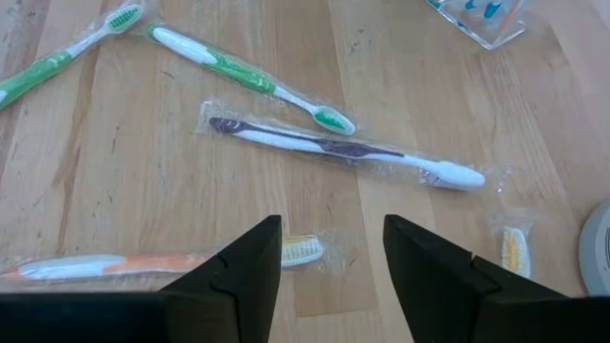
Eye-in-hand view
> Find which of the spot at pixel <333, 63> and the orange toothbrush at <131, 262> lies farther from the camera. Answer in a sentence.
For the spot at pixel <333, 63> versus the orange toothbrush at <131, 262>, the deeper object is the spot at pixel <333, 63>.
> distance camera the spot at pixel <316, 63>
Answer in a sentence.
The camera sees the spot at pixel <316, 63> at a depth of 249 mm.
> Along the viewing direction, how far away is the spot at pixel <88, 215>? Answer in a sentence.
The distance from the camera to the spot at pixel <88, 215> is 198 mm.
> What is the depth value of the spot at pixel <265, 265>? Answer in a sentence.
From the viewpoint of this photo, the spot at pixel <265, 265> is 78 mm away.
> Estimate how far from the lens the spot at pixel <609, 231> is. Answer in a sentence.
Seen from the camera, the spot at pixel <609, 231> lies at a depth of 181 mm.
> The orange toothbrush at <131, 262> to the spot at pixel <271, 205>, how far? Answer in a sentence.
Taking depth into account, the orange toothbrush at <131, 262> and the spot at pixel <271, 205> are 89 mm apart.
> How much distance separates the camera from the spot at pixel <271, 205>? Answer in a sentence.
The depth of the spot at pixel <271, 205> is 206 mm.
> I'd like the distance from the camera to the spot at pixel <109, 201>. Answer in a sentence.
Along the camera's viewing axis, the spot at pixel <109, 201> is 202 mm out.
